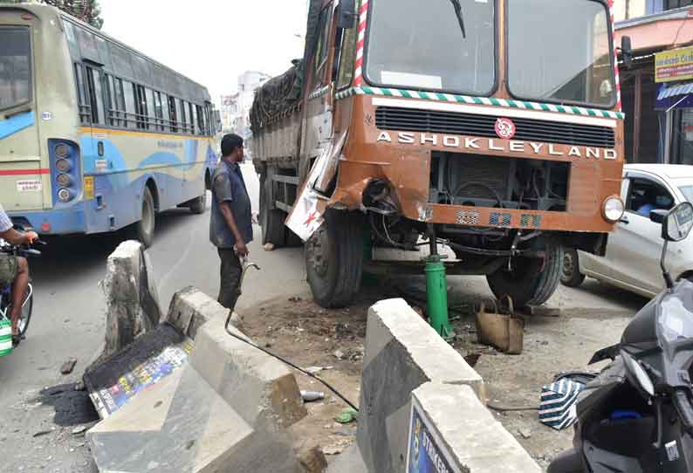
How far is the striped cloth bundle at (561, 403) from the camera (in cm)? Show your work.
Opposite edges: (566, 377), (553, 429)
Actual span ≈ 32.4 cm
Apparent span = √((566 − 553)² + (429 − 377)²) = 54 px
Focal length ≈ 620 px
Distance = focal length × actual span ÷ apparent span = 620 × 32.4 ÷ 54 = 372.0 cm
